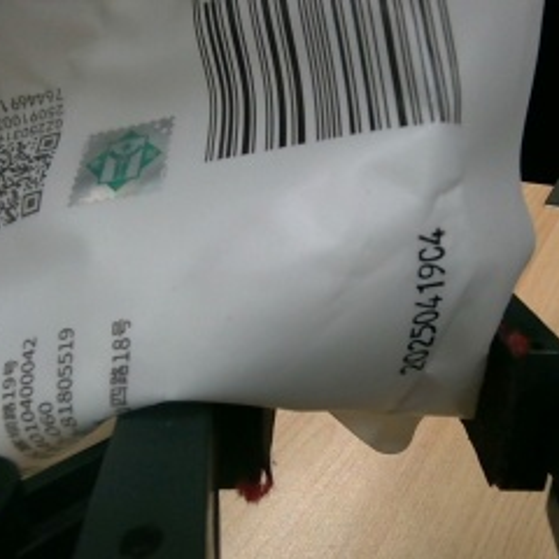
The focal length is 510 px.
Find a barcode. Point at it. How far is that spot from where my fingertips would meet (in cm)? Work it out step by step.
Where the fingertips would meet: at (355, 313), depth: about 11.4 cm
Barcode: at (327, 68), depth: about 6.3 cm
Ahead = object depth - fingertip depth = 6.3 - 11.4 = -5.1 cm
Right of the fingertips: about -0.8 cm
Down from the fingertips: about -3.4 cm
Total distance = sqrt(ahead^2 + right^2 + down^2) = sqrt((-5.1)^2 + (-0.8)^2 + (-3.4)^2) = 6.2 cm
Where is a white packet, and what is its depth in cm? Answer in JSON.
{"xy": [173, 238], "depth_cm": 6.6}
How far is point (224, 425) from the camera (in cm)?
7.1
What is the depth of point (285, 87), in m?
0.065
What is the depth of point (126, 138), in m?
0.071
